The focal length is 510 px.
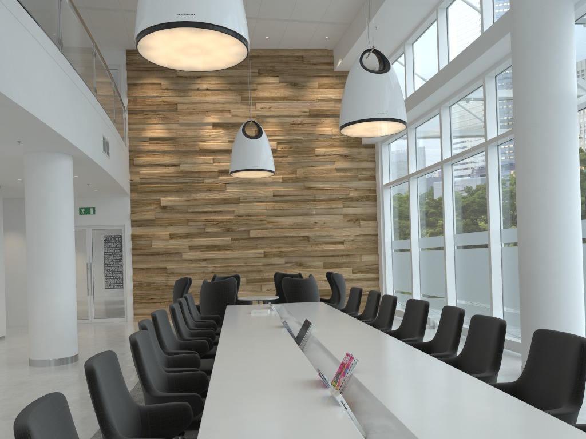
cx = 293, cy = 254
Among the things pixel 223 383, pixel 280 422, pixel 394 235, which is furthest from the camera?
pixel 394 235

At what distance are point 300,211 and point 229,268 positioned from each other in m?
2.26

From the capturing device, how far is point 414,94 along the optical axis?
9790 mm

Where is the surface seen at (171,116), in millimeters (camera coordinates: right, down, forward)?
(-3008, -3411, 12554)

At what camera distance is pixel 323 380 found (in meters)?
2.75

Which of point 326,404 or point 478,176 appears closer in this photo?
point 326,404

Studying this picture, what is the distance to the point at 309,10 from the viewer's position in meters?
10.8

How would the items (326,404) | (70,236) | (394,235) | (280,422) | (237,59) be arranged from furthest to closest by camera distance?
(394,235) > (70,236) > (237,59) > (326,404) > (280,422)

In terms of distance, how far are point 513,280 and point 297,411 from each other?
6265mm

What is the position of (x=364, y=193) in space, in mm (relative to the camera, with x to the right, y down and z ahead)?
(1826, -1556, 12904)

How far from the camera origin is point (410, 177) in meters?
11.0

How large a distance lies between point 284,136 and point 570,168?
817 centimetres

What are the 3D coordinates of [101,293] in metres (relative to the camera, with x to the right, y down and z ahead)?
(-4.74, 0.96, 12.53)

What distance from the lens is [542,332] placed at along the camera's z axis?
3069 mm

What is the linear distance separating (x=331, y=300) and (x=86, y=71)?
5996 mm

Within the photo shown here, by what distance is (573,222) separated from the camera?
5505mm

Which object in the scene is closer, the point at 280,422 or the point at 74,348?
the point at 280,422

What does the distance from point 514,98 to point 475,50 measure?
2.04 m

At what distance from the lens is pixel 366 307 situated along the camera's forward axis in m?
6.96

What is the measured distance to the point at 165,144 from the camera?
1254 centimetres

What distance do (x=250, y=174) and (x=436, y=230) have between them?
388 centimetres

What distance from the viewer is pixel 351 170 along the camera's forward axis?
12873 millimetres
